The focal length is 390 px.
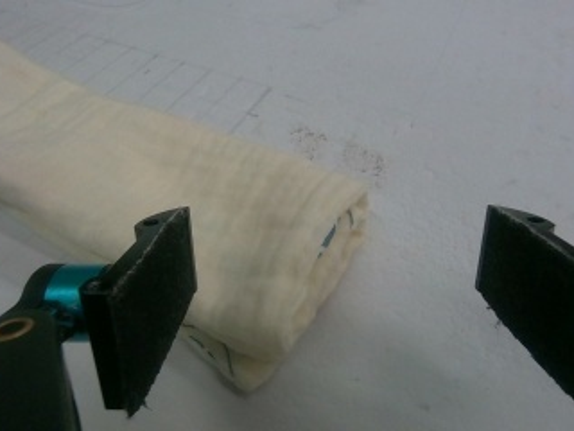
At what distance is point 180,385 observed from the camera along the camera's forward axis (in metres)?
0.120

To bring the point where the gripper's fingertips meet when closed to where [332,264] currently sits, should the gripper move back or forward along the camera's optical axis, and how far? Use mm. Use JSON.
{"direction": "forward", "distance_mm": 19}

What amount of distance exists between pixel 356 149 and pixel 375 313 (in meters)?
0.079

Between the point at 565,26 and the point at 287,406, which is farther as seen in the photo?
the point at 565,26

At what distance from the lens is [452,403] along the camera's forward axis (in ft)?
0.375

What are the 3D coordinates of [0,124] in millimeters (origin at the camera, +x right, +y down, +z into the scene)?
(-126, -40, 173)

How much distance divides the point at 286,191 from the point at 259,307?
1.69 inches

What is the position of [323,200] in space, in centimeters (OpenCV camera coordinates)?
(1.3, -0.5, 13.3)

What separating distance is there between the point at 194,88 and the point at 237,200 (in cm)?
10.0

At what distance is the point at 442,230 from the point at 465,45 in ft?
0.464

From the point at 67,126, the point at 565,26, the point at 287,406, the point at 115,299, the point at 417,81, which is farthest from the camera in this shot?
the point at 565,26

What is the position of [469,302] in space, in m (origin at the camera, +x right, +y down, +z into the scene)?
(0.063, 0.030, 0.133)

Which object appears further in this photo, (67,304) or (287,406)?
(287,406)

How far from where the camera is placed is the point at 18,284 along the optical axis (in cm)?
14.3

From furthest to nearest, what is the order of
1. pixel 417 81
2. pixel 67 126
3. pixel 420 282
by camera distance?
pixel 417 81 → pixel 67 126 → pixel 420 282

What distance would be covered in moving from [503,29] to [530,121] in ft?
0.292

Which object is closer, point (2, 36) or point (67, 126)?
point (67, 126)

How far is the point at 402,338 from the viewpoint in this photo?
126mm

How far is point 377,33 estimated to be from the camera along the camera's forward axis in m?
0.241

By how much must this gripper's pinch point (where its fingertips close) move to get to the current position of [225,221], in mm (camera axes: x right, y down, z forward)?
(-33, -4, 26)

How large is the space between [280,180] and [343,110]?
7.6 cm

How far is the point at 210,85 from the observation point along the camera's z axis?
0.699 ft

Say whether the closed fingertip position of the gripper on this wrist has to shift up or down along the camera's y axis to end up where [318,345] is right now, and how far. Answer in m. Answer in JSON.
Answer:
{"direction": "down", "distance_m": 0.036}

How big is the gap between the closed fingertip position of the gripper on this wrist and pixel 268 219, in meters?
0.028

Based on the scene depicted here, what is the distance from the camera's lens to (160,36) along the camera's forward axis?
247mm

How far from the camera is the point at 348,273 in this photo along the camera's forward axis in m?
0.141

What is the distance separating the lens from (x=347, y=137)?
185 millimetres
